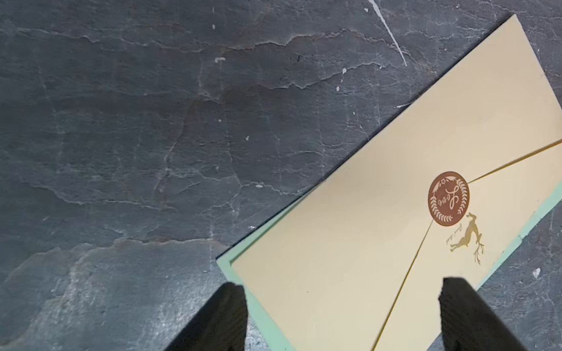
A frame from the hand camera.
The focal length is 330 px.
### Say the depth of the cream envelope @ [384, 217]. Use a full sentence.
Looking through the camera, the cream envelope @ [384, 217] is about 18.4 centimetres away.

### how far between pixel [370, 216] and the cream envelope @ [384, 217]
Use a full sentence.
The segment joining pixel [370, 216] and the cream envelope @ [384, 217] has a length of 0.8 centimetres.

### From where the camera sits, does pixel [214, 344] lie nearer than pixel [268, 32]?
yes

